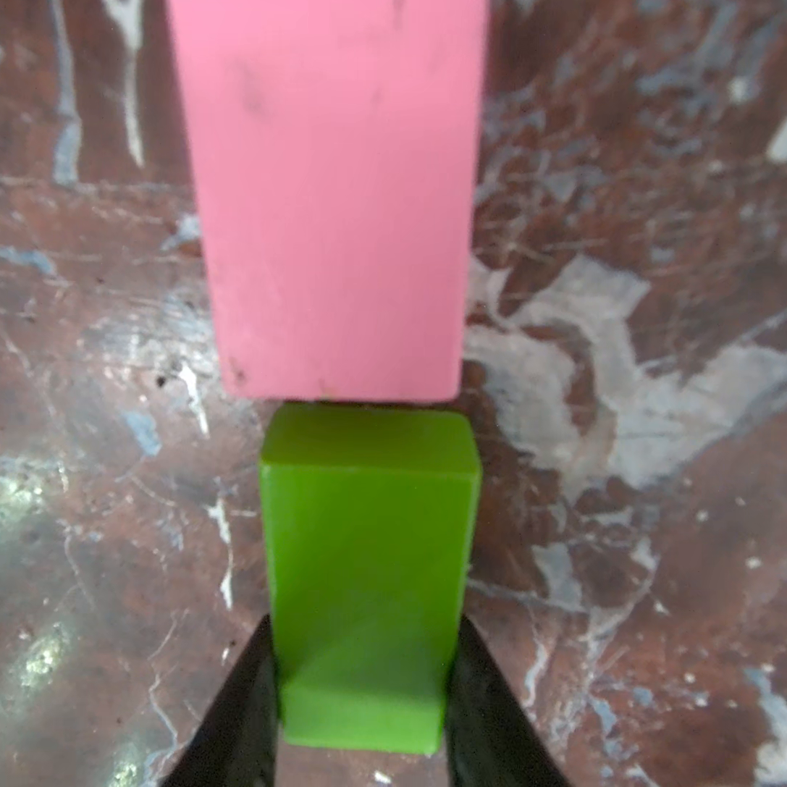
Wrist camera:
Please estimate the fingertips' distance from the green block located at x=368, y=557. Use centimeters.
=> 3 centimeters
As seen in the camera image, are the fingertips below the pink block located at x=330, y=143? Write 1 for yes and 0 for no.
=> 1
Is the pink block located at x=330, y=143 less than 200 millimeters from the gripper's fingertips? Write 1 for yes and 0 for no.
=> 1
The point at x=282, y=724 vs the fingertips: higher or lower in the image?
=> lower
